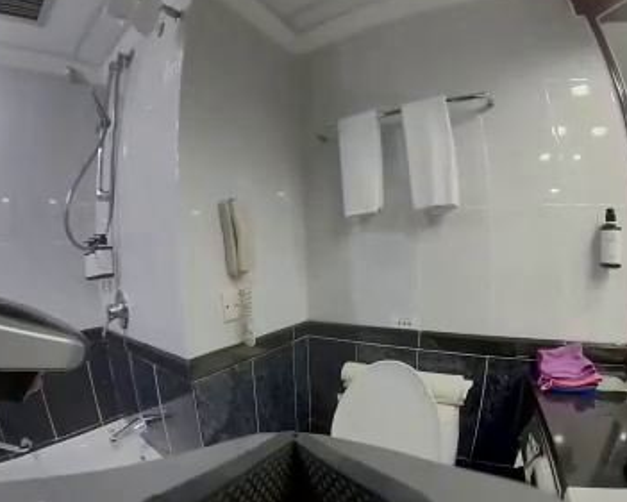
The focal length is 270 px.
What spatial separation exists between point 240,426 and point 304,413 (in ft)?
1.299

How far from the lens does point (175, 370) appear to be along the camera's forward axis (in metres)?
0.645

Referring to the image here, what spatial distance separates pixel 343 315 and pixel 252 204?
20.61 inches

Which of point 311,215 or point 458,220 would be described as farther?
point 311,215

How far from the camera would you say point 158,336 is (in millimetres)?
702

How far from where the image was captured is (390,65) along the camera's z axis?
93.1 cm

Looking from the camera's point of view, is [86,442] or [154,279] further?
[86,442]

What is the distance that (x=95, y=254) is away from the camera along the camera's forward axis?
2.733 ft

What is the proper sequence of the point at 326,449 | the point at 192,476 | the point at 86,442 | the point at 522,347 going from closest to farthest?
the point at 192,476, the point at 326,449, the point at 522,347, the point at 86,442

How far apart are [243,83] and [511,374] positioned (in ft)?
4.212

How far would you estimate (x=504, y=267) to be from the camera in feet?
2.398

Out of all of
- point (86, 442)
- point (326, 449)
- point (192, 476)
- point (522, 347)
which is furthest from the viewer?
point (86, 442)

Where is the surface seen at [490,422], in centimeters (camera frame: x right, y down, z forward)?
(60.2, 54.1, 70.0)

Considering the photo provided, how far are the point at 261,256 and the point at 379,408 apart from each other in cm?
60.8

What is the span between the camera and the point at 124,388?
3.015 feet

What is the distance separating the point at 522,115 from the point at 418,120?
328mm

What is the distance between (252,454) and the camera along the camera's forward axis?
0.078m

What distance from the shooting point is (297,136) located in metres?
1.113

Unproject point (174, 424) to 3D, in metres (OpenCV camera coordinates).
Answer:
(-0.441, 0.535, 0.678)

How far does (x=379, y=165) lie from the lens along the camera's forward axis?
34.57 inches

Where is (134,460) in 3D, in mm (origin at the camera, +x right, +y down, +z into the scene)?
(-725, 820, 756)

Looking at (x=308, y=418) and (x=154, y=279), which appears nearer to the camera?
(x=154, y=279)

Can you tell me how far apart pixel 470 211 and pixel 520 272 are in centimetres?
23.6
